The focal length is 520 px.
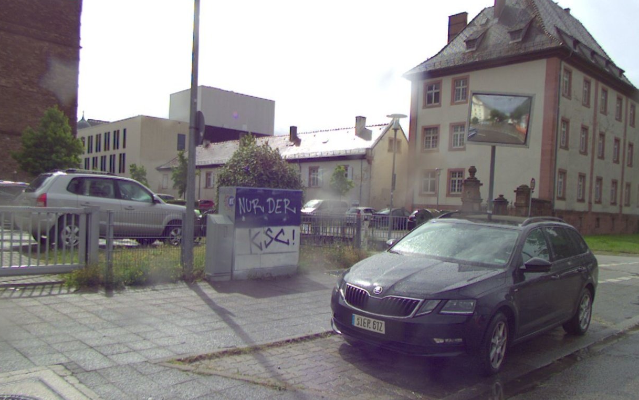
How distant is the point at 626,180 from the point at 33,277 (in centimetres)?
4920

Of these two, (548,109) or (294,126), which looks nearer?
(548,109)

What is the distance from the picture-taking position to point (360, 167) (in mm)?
46337

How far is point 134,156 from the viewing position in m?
77.1

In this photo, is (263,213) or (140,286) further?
(263,213)

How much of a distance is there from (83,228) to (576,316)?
7143 mm

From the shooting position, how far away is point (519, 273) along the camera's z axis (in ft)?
18.5

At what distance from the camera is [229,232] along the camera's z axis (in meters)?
9.00

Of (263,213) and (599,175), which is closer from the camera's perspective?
(263,213)

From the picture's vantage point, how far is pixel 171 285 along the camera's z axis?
8.06 metres

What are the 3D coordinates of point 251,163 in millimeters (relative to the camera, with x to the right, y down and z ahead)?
(-1701, -878, 12827)

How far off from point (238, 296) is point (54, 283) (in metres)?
2.82

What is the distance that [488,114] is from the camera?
127ft

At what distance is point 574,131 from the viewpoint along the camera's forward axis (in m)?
38.2

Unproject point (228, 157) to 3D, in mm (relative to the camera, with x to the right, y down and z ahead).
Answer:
(-2416, -1056, 13529)

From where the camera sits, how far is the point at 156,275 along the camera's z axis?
835cm

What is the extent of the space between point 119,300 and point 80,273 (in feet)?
3.92

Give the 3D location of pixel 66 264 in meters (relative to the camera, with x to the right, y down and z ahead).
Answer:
(-3.98, 0.97, 7.77)

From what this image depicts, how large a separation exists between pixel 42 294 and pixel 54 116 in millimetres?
32178

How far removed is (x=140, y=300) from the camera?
6726 millimetres

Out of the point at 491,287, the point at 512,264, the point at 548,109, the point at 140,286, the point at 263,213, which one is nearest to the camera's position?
the point at 491,287

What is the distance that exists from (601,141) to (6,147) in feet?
149

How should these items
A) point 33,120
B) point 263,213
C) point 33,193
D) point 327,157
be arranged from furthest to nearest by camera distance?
point 327,157
point 33,120
point 33,193
point 263,213
